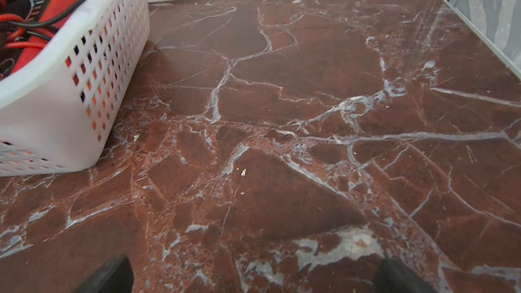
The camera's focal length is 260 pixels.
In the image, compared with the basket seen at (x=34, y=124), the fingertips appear lower.
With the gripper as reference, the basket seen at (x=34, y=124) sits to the left.
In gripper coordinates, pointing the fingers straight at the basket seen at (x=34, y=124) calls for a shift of 4.8in left and 0.8in up.
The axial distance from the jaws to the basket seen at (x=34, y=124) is 2.6in.
